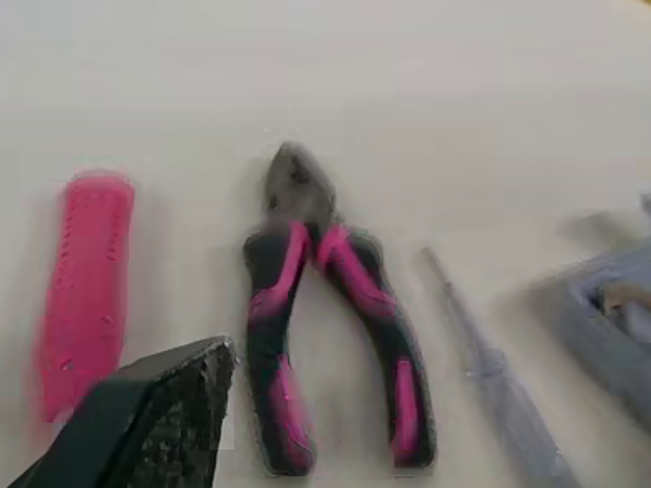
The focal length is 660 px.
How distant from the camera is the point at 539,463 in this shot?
0.656 feet

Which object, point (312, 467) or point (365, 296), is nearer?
point (312, 467)

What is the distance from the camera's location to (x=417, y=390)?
193 millimetres

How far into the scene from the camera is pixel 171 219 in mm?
252

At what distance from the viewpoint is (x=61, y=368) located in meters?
0.186

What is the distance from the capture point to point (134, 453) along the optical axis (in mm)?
67

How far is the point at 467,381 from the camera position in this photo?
22.4 cm

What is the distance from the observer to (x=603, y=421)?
22.0 centimetres

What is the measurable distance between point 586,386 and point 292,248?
11.9 cm

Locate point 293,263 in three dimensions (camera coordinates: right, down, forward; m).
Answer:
(-0.010, 0.007, 0.221)

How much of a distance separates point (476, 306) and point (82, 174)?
0.512ft

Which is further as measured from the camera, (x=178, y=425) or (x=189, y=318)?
(x=189, y=318)

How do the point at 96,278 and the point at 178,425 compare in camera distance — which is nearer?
the point at 178,425

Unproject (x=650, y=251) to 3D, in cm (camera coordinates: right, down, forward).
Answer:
(14.2, 0.3, 27.4)

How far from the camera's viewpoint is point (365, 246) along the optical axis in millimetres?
237

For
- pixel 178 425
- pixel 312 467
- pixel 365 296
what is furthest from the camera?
pixel 365 296

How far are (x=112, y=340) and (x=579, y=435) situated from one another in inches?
6.07

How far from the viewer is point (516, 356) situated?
238 mm

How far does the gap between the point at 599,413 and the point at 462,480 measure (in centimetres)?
6.6

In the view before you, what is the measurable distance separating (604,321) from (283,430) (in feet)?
0.419

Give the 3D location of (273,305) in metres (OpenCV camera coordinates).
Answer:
(-0.016, 0.019, 0.207)

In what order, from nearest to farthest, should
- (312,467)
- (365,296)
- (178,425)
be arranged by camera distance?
1. (178,425)
2. (312,467)
3. (365,296)
